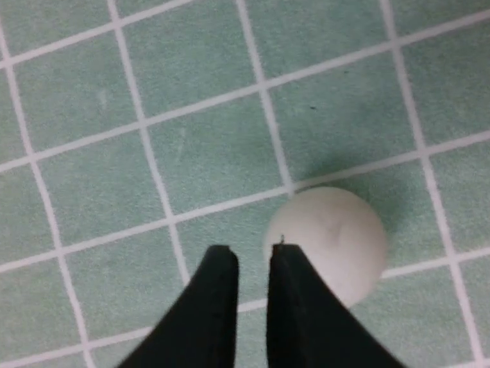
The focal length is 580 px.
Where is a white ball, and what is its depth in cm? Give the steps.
Location: (327, 222)
Edge pixels: (278, 211), (384, 269)
Size in pixels = √((384 - 278)² + (269 - 211)²) = 121 px
True size ≈ 4.1 cm
Distance from the camera = focal length · true size / size in pixels = 580 · 4.1 / 121 = 19.7 cm
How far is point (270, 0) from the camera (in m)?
0.209
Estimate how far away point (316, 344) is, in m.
0.078
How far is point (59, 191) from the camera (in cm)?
23.2
